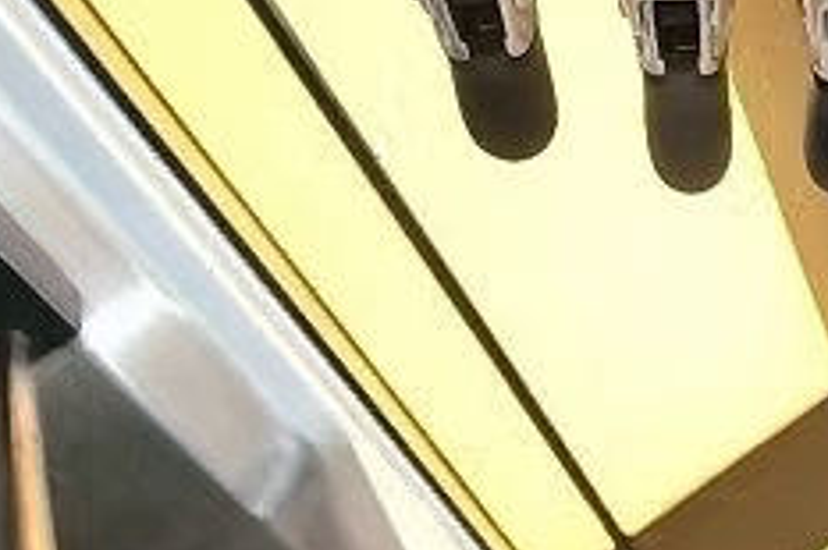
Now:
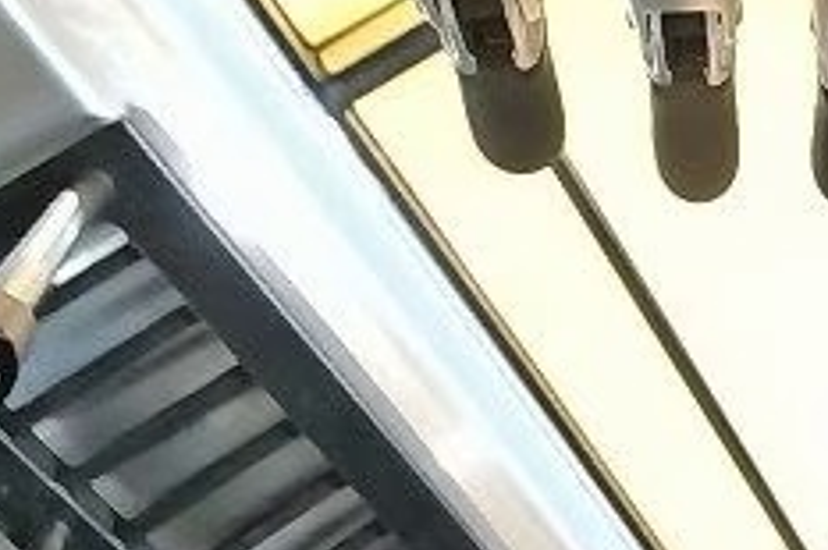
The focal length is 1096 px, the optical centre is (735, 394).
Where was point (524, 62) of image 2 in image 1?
on the gripper
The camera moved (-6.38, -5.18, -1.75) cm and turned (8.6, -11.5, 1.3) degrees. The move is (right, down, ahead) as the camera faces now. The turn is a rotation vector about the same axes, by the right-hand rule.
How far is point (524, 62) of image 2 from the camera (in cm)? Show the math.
Match in image 1: it moves with the camera, so can't triangulate
Depth by eye ≈ 15.0 cm
